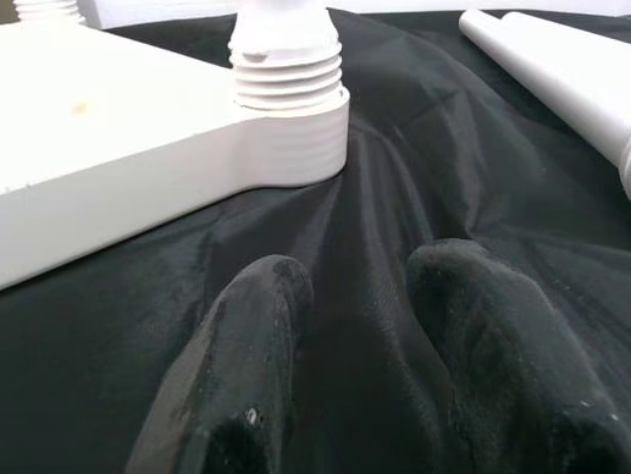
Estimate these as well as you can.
Operator: Pixel <450, 99> or pixel <126, 296>: which one is nearer the camera?
Robot: Pixel <126, 296>
Operator: Pixel <284, 306> or pixel <78, 369>: which one is nearer the camera?
Robot: Pixel <284, 306>
Operator: Pixel <275, 158> or pixel <192, 290>: which one is nearer the camera?
Robot: Pixel <192, 290>
Operator: Can you tell how far pixel <28, 455> is from the camera?
Robot: Approximately 12.0 cm
Operator: how far apart pixel <275, 158> and pixel <284, 306>
Robot: Approximately 13.8 cm
Operator: How long would a straight line from pixel <192, 290> to pixel <450, 99> be?
Robot: Approximately 19.4 cm
